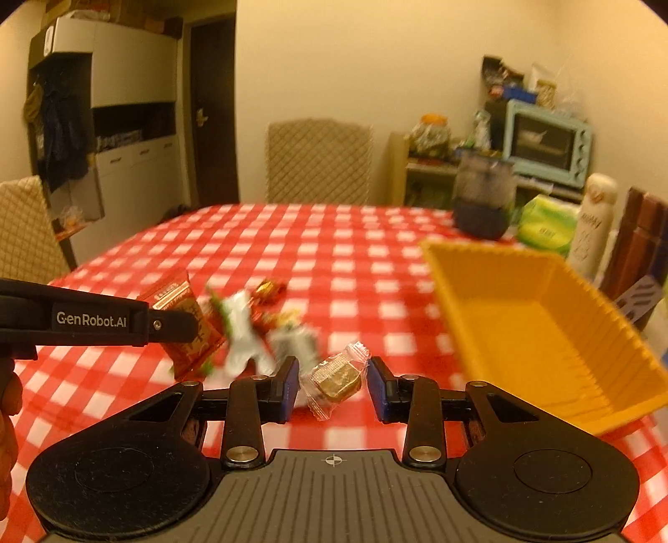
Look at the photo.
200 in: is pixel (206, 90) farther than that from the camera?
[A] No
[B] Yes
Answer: A
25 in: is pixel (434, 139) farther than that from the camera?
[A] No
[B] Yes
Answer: B
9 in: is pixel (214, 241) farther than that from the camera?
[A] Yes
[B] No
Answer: A
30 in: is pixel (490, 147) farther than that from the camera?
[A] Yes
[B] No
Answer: A
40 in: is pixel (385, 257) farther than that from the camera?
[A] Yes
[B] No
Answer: B
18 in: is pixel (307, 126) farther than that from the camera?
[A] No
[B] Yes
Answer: B
